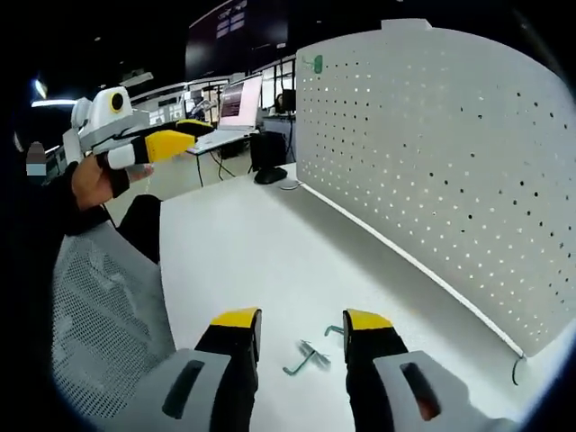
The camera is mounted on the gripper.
range to the spot at column 211, row 206 - 43.1cm
Distance (the spot at column 221, row 210, the spot at column 265, row 321) - 29.1cm
the spot at column 166, row 94 camera distance - 374.7cm
